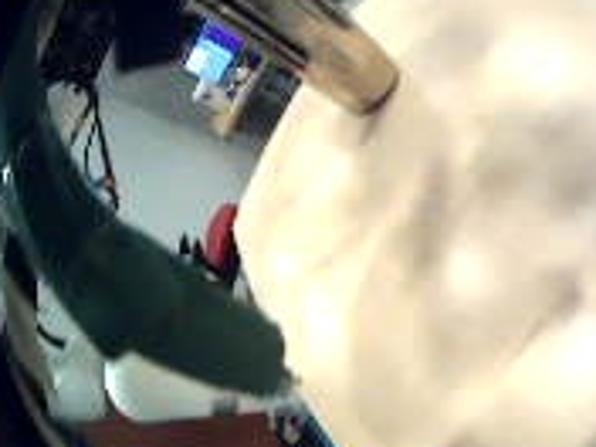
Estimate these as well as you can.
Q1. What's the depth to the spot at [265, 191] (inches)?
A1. 19.5 inches

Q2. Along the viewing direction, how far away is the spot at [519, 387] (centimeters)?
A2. 9.1 centimeters

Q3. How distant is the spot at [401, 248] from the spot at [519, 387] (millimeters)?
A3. 131 millimeters

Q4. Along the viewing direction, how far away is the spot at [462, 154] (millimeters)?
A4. 159 millimeters

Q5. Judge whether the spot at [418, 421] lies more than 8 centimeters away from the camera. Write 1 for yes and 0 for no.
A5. 1

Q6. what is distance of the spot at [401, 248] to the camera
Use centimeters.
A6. 19.2 centimeters

